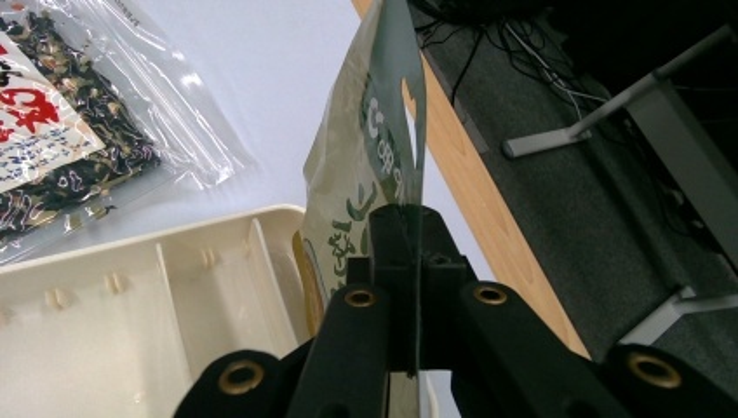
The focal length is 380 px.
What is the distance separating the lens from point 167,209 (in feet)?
0.79

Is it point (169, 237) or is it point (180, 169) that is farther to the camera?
point (180, 169)

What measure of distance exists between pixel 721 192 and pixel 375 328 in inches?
65.65

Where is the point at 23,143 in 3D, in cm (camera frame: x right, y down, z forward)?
(-19.7, -3.7, 21.5)

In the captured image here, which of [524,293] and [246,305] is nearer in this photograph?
[246,305]

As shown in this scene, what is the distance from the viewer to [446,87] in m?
1.45

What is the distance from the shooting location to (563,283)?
1.30 m

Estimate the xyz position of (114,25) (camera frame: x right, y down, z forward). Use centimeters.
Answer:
(-17.6, -12.7, 26.0)

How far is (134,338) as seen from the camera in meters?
0.21

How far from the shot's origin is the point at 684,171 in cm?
131.6

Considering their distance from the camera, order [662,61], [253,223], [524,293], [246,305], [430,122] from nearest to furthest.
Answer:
[253,223], [246,305], [524,293], [430,122], [662,61]

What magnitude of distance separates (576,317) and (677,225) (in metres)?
0.86

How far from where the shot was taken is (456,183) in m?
0.37

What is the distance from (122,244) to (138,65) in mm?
146

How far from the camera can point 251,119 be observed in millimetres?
294

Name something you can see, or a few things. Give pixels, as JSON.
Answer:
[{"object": "packet", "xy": [369, 148]}]

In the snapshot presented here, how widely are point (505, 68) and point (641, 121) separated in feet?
1.84

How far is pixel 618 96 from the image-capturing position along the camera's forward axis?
1.36m
